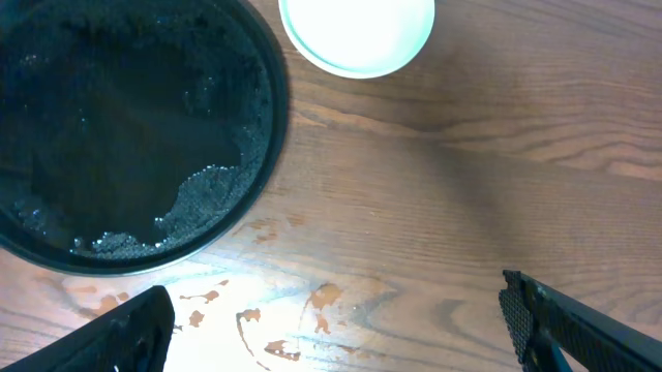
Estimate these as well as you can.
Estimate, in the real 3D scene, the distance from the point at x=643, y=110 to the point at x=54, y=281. about 74.5 cm
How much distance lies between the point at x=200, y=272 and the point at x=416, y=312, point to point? about 24.8 cm
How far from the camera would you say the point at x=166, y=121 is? about 38.4 cm
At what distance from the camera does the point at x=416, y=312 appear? about 38.4 cm
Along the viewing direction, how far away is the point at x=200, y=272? about 37.0 cm
